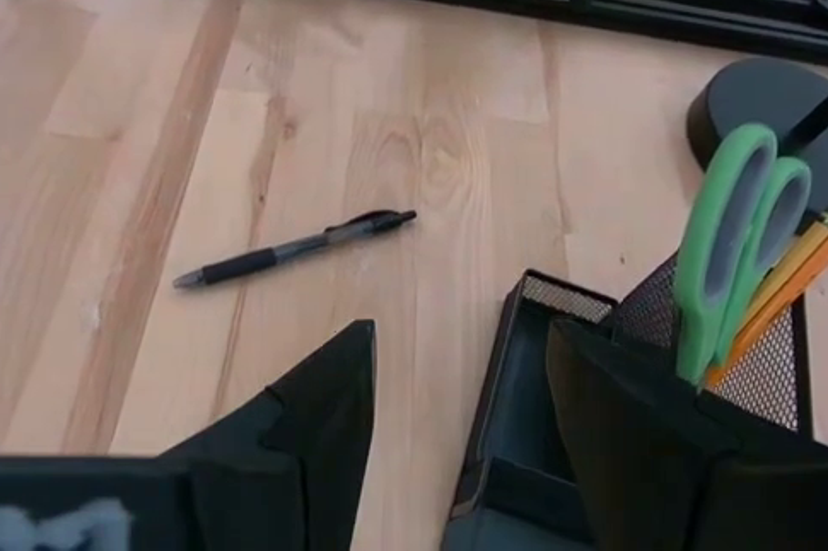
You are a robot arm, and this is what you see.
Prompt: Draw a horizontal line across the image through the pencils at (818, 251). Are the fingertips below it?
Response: Yes.

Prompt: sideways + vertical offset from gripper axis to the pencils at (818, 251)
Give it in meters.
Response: The sideways and vertical offset from the gripper's axis to the pencils at (818, 251) is 0.155 meters to the right and 0.024 meters down.

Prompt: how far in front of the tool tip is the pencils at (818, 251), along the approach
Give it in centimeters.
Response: It's 11.0 centimeters.

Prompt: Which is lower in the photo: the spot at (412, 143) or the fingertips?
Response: In the photo, the fingertips appear lower than the spot at (412, 143).

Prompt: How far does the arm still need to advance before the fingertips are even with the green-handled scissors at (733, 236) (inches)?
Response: 3.6 inches from the fingertips.

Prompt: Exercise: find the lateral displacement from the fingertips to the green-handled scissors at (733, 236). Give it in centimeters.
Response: 10.7 centimeters to the right to line up with the green-handled scissors at (733, 236).

